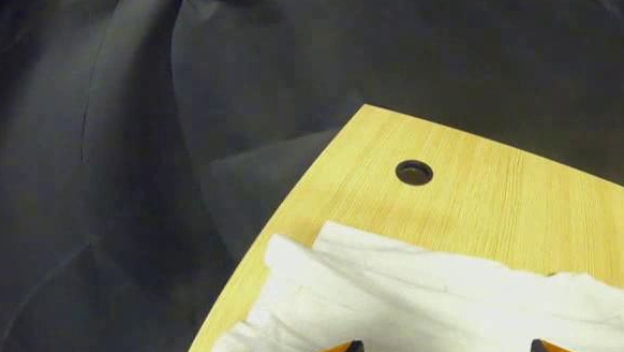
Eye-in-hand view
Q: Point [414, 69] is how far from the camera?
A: 0.527 m
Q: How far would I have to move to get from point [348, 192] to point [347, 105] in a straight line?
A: 0.246 m
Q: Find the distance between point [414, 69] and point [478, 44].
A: 0.129 m
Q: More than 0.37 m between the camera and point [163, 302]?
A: Yes
